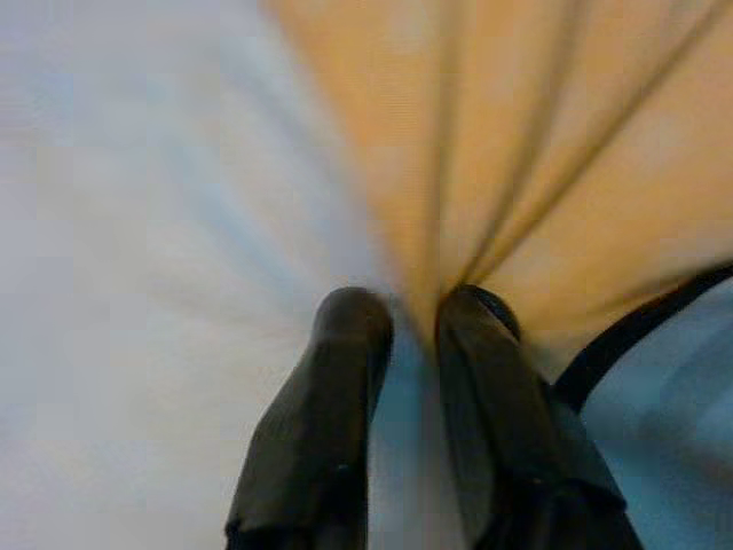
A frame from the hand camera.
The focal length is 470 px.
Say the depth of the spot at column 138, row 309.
About 4.4 in.
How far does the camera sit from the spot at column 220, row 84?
About 4.3 in.
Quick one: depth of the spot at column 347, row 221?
About 4.0 in.
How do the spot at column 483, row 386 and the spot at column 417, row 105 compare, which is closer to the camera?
The spot at column 483, row 386.
